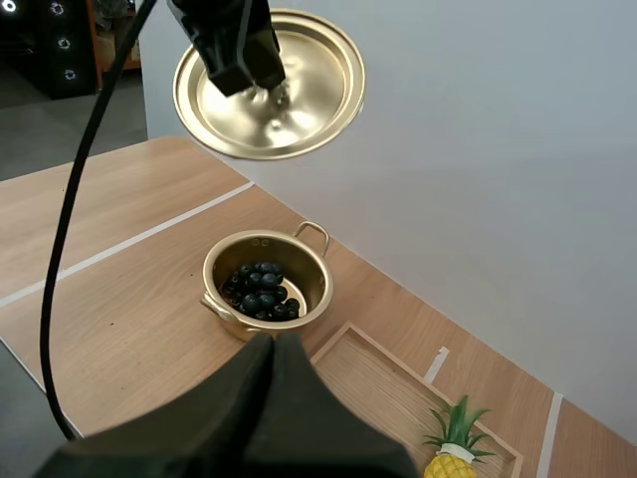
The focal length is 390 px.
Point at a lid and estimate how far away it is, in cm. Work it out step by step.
Pixel: (299, 100)
Edges: (186, 129), (358, 49)
Span in pixels = √((358 - 186)² + (129 - 49)²) = 190 px
True span ≈ 16.8 cm
Depth = focal length × true span / span in pixels = 390 × 16.8 / 190 = 34.5 cm
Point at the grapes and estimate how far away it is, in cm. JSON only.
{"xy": [259, 291], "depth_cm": 49.5}
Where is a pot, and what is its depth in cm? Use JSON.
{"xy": [299, 267], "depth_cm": 56.1}
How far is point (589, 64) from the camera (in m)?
0.371
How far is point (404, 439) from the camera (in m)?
0.441
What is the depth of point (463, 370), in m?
0.544
